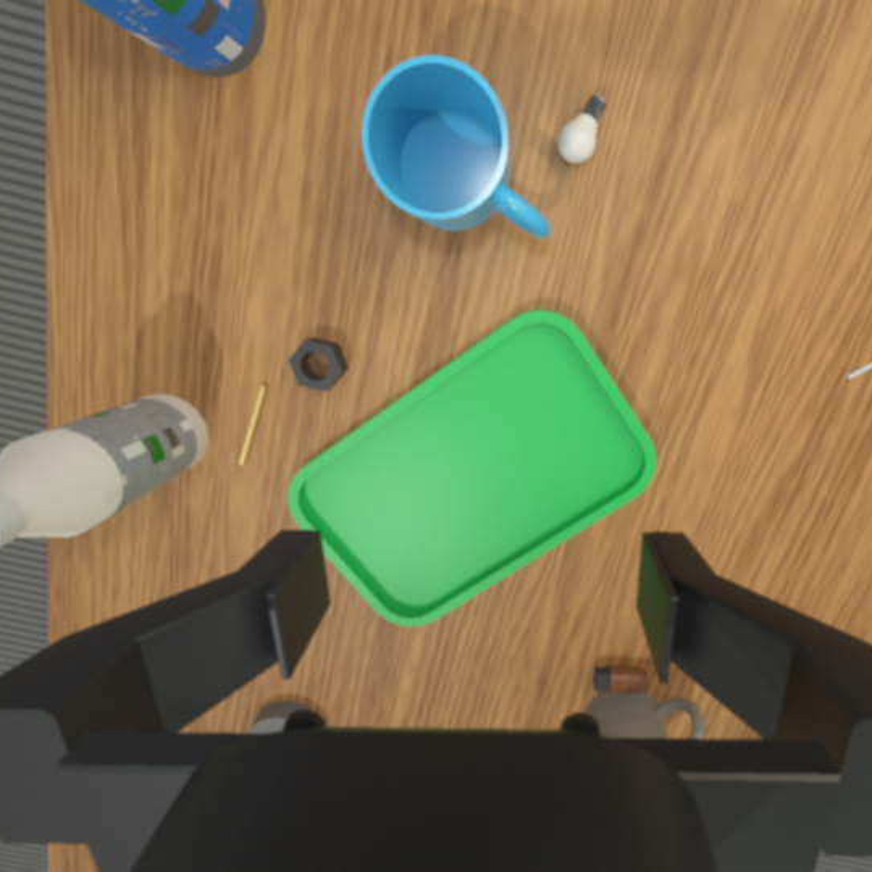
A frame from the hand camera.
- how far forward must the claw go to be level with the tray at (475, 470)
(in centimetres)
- 26.2 centimetres
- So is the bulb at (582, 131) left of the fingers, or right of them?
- right
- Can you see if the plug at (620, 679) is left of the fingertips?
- no
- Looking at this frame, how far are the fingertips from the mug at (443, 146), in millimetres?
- 303 millimetres
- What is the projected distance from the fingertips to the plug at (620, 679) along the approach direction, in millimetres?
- 243 millimetres
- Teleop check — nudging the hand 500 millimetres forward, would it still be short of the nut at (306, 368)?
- no
